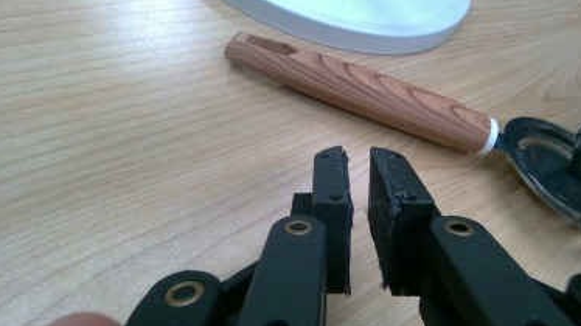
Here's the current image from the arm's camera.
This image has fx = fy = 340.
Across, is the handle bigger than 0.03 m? no
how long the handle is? roughly 0.121 m
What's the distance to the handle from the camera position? roughly 0.143 m
